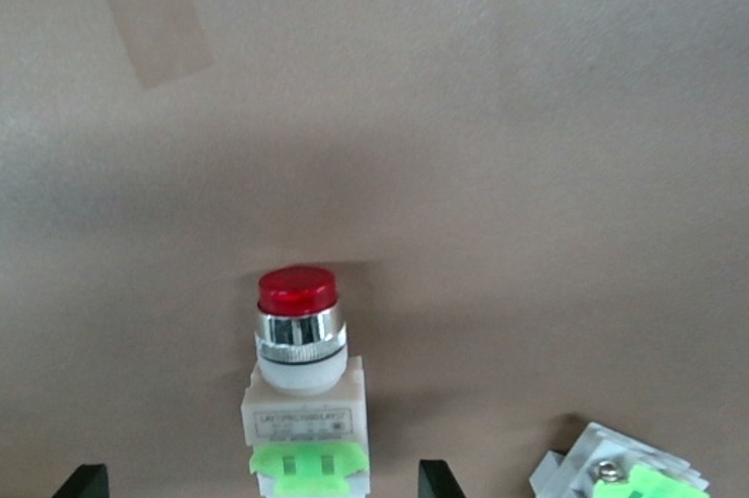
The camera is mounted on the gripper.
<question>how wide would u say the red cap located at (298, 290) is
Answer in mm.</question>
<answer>22 millimetres.</answer>
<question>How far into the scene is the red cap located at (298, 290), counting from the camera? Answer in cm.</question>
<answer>15.7 centimetres.</answer>
